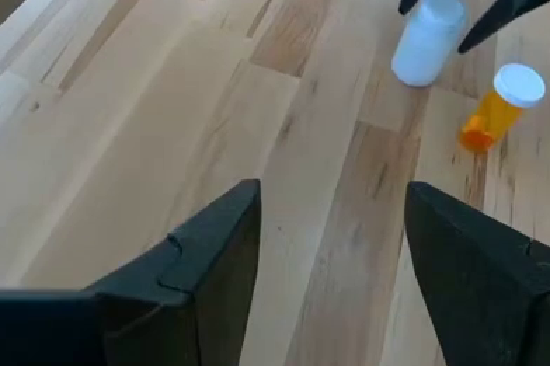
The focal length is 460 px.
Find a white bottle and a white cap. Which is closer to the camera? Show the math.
White bottle: at (435, 24), depth: about 27.8 cm
White cap: at (519, 86), depth: about 24.9 cm
Compare the depths: 24.9 < 27.8
Closer to the camera: white cap
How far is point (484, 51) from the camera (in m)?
0.348
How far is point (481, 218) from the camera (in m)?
0.085
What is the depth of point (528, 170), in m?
0.291
